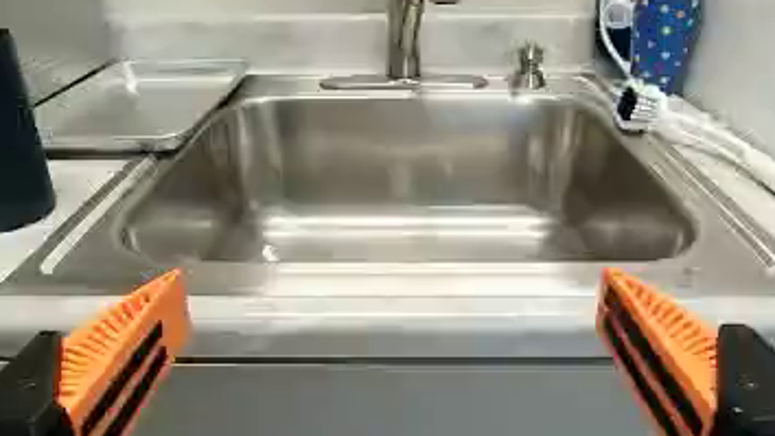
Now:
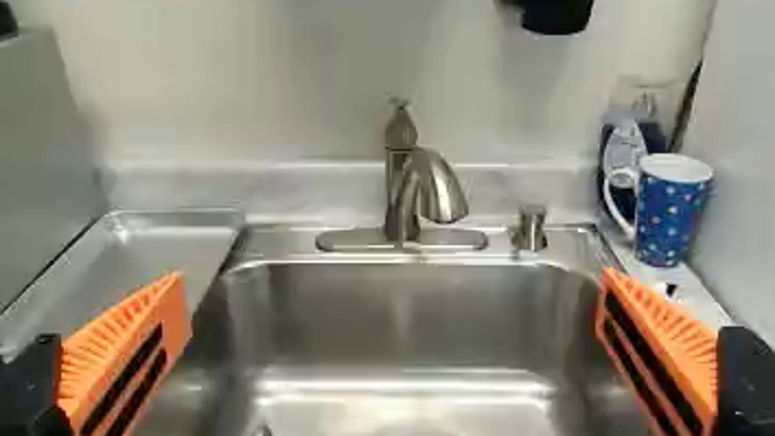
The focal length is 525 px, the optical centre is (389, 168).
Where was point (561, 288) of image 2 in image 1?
[558, 118]
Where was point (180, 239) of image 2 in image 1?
[185, 87]
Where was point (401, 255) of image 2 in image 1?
[403, 91]
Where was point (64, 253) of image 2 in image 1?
[77, 84]
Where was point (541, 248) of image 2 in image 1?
[539, 87]
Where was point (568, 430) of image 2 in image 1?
[563, 251]
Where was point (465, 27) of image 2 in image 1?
out of view
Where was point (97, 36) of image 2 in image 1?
out of view
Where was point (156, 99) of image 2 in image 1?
out of view
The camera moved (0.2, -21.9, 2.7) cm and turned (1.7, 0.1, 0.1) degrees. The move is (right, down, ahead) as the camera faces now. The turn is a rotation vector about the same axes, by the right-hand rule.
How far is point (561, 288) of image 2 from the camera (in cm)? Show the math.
Same point in image 1: (558, 118)
Lens distortion: small
With the camera's turn undone = (558, 118) rotated by (-1.7, -0.1, -0.1) degrees = (557, 133)
Disparity in y = 133 - 288 = -155 px
Pixels from centre = 133 - 168 = -35 px
Depth = (focal length * move down - pixels from centre * move ahead) / disparity = (525 * (-21.9) - (-35) * 2.7) / (-155) = (-11497.5 - (-94.5)) / (-155) = -11403 / (-155) = 73.6 cm
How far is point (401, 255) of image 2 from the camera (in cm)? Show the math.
Same point in image 1: (403, 91)
Lens distortion: small
With the camera's turn undone = (403, 91) rotated by (-1.7, -0.1, -0.1) degrees = (402, 107)
Disparity in y = 107 - 255 = -148 px
Pixels from centre = 107 - 168 = -61 px
Depth = (focal length * move down - pixels from centre * move ahead) / disparity = (525 * (-21.9) - (-61) * 2.7) / (-148) = (-11497.5 - (-164.7)) / (-148) = -11332.8 / (-148) = 76.6 cm
